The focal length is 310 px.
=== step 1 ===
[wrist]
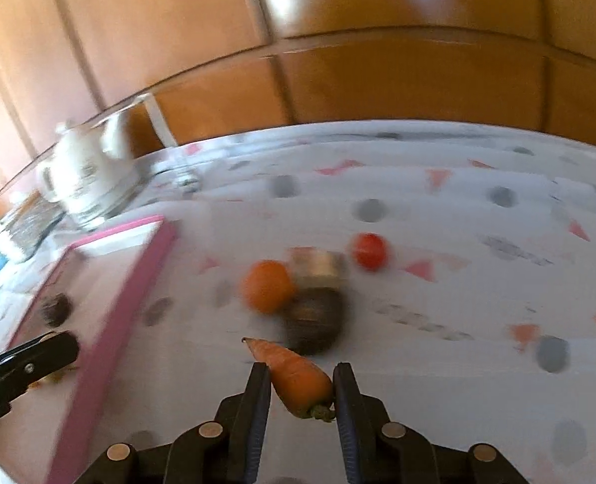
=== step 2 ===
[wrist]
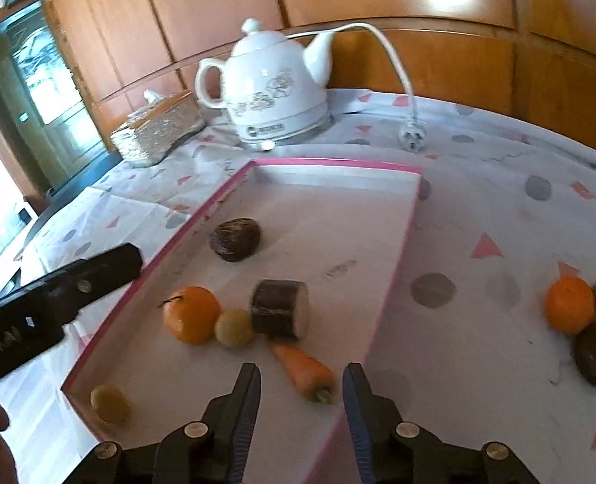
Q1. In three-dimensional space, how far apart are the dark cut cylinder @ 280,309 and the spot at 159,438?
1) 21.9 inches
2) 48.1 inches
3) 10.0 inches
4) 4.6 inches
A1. 4

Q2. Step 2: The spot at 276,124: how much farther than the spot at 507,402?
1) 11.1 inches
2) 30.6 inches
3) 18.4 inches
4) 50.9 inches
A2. 1

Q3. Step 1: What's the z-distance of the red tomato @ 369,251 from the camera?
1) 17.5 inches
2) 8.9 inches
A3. 2

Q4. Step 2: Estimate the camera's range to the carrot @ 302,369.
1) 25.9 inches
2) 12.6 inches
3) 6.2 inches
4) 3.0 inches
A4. 3

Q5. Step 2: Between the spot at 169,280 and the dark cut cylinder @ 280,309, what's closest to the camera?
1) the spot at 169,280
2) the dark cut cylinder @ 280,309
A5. 2

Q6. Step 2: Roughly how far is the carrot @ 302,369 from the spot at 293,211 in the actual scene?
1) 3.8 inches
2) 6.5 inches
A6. 2

